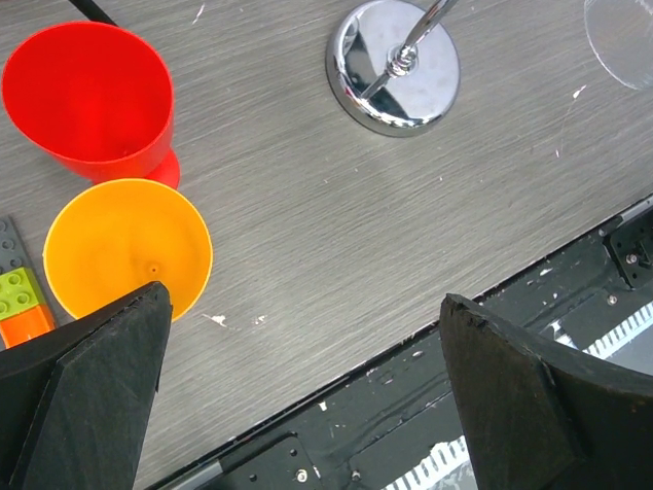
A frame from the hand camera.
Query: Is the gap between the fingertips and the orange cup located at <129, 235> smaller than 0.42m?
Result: Yes.
